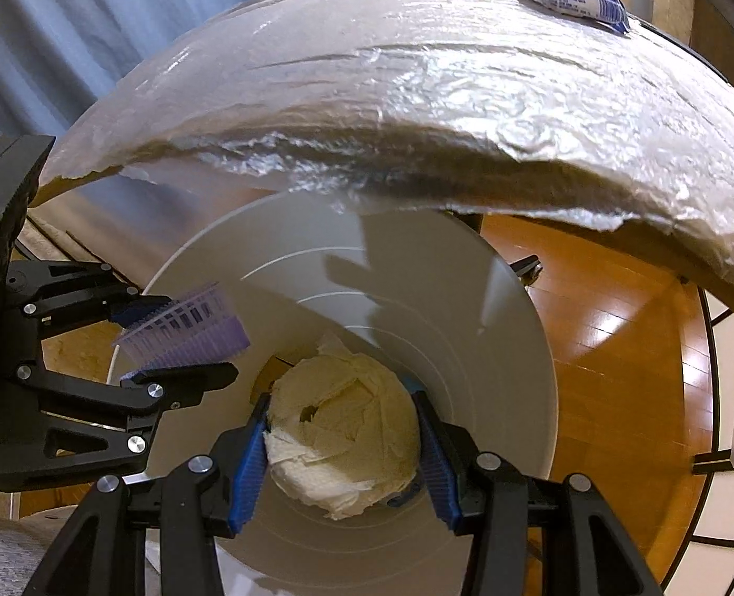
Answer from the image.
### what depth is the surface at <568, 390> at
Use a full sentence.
The surface at <568, 390> lies at roughly 795 mm from the camera.

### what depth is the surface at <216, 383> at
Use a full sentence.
The surface at <216, 383> lies at roughly 128 mm from the camera.

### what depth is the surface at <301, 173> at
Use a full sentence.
The surface at <301, 173> lies at roughly 73 mm from the camera.

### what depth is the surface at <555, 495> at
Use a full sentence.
The surface at <555, 495> lies at roughly 64 mm from the camera.

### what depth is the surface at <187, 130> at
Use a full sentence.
The surface at <187, 130> lies at roughly 83 mm from the camera.

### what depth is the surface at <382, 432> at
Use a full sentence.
The surface at <382, 432> lies at roughly 95 mm from the camera.

